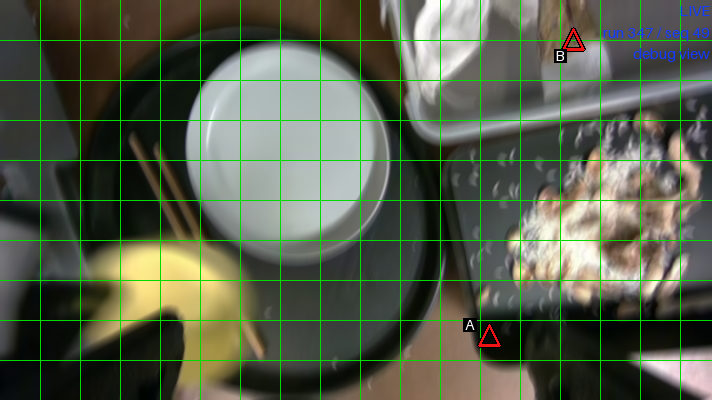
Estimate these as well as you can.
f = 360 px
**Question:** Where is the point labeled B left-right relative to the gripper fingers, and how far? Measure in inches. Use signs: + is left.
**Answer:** -5.0

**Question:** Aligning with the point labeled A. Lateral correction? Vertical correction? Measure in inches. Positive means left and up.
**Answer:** [-4.9, -7.0]

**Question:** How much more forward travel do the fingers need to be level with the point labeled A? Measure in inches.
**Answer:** 6.9

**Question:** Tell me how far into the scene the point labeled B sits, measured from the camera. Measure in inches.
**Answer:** 8.2

